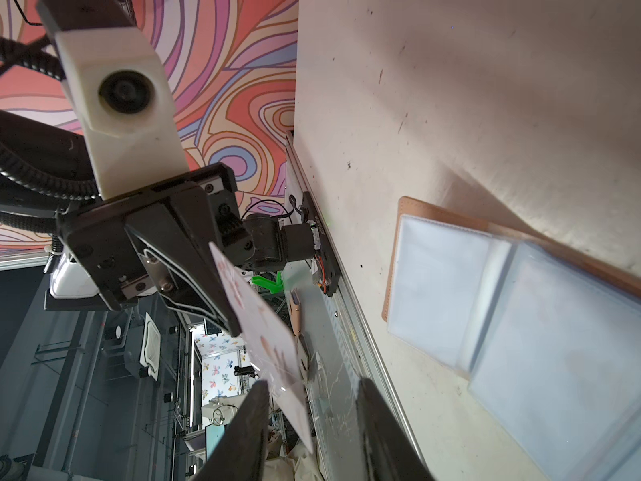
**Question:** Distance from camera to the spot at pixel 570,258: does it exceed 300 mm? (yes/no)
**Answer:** No.

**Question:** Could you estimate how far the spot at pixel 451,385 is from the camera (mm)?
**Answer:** 211 mm.

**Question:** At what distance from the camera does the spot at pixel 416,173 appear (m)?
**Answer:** 0.218 m.

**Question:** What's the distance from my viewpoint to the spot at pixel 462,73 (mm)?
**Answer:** 166 mm.

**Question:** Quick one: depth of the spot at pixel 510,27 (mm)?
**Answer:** 136 mm.

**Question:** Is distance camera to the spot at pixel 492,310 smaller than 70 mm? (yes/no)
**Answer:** No.

